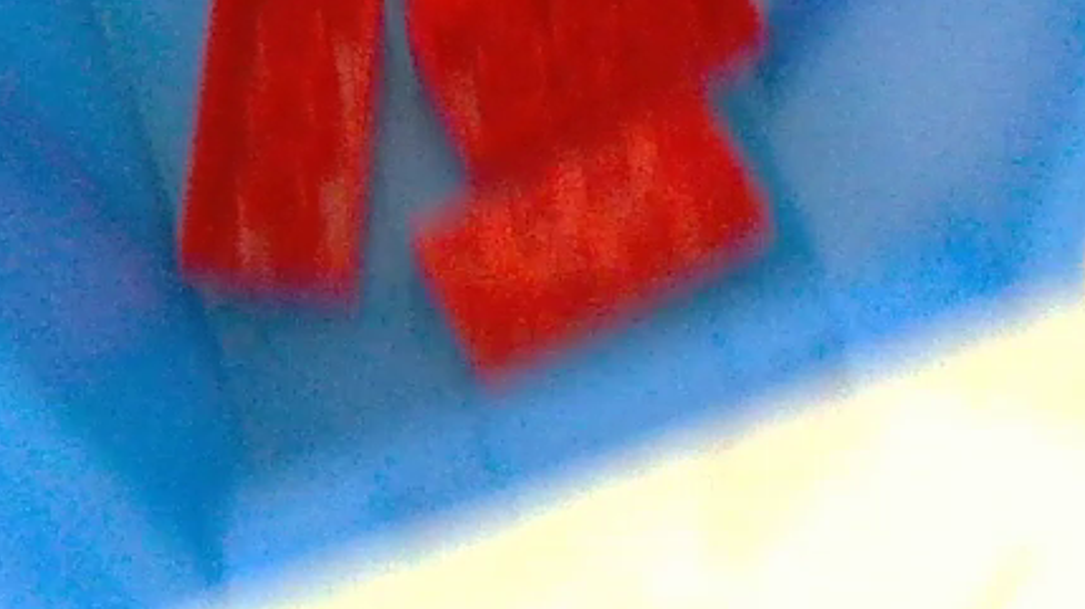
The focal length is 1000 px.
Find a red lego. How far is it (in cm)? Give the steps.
Position in the image: (279, 193)
Endpoints: (201, 110), (372, 131)
Apparent size = √((372 − 201)² + (131 − 110)²) = 172 px
Real size ≈ 3.2 cm
Distance = focal length × real size ÷ apparent size = 1000 × 3.2 ÷ 172 = 18.6 cm
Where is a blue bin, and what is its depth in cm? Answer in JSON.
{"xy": [36, 443], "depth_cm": 10.9}
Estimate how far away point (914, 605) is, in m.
0.20
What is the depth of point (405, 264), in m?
0.21
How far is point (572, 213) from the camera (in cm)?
19.0
